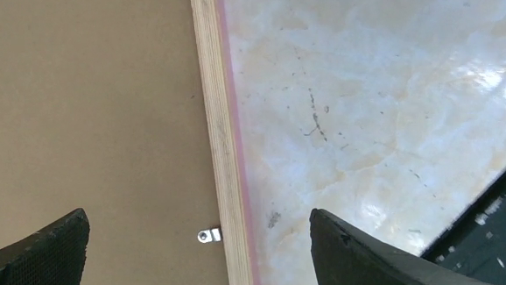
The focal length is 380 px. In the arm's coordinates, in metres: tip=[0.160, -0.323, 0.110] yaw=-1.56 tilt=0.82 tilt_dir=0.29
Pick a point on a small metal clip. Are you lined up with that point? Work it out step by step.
Small metal clip: pixel (209, 235)
Spot straight below the gripper: (242, 188)
Offset right in the image ≈ -0.022 m
Offset up in the image ≈ -0.033 m
Image right, in the arm's axes = (cos(yaw), sin(yaw)) = (cos(-1.56), sin(-1.56)) = (0.011, -1.000)
Image up, in the arm's axes = (-sin(yaw), cos(yaw)) = (1.000, 0.011)
Move = offset right · image right + offset up · image up = -0.022 · (0.011, -1.000) + (-0.033) · (1.000, 0.011) = (-0.033, 0.022) m
New position = tip + move = (0.160, -0.323) + (-0.033, 0.022) = (0.127, -0.301) m
Distance to move = √((-0.033)² + 0.022²) = 0.040 m
Lined up (within 0.02 m)? 0.040 ≥ 0.02, so no
